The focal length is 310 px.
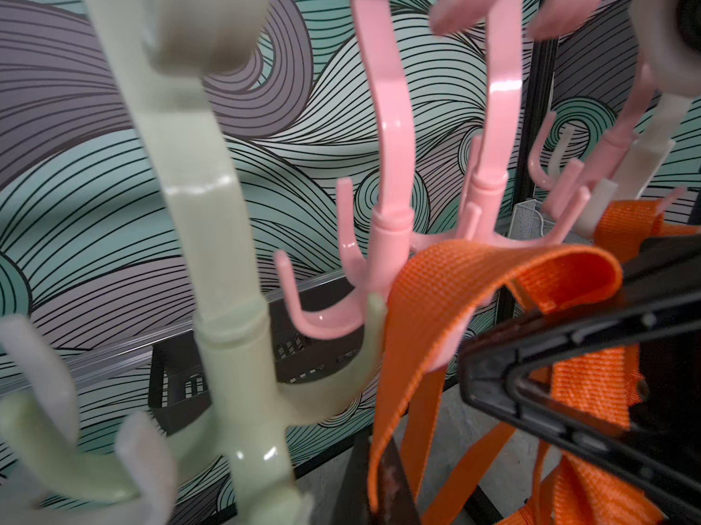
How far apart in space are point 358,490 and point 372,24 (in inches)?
3.79

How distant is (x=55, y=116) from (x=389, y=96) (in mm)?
434

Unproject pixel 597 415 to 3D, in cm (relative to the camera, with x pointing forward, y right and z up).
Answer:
(8.4, 7.1, -4.1)

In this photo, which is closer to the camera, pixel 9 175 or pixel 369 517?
pixel 369 517

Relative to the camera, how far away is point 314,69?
1.438 ft

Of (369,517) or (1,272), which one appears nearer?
(369,517)

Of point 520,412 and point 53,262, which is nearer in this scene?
point 520,412

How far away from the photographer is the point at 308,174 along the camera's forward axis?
1.611 ft

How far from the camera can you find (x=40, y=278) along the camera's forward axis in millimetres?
399

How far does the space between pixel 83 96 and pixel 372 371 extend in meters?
0.431

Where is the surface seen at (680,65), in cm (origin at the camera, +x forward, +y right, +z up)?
(7.7, 8.7, 4.9)

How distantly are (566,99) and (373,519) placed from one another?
71.3 cm

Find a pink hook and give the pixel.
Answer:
(384, 224)

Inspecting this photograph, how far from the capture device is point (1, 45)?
32.2 centimetres

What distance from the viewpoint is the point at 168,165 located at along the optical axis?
65 mm

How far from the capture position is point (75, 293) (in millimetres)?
419

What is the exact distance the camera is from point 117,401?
1.609 feet

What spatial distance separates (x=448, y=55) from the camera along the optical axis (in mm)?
511
